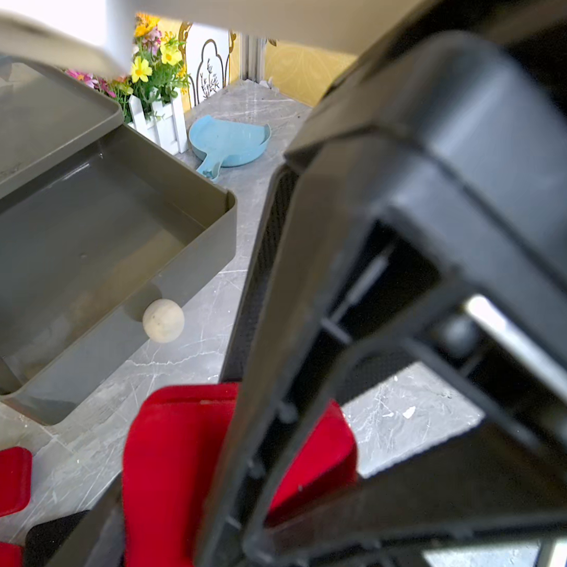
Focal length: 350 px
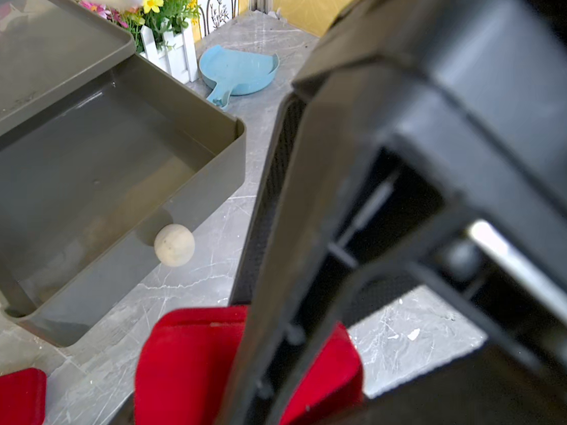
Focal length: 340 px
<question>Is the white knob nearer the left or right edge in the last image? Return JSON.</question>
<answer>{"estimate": "left"}</answer>
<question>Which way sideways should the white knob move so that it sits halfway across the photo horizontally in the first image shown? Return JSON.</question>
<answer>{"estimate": "right"}</answer>
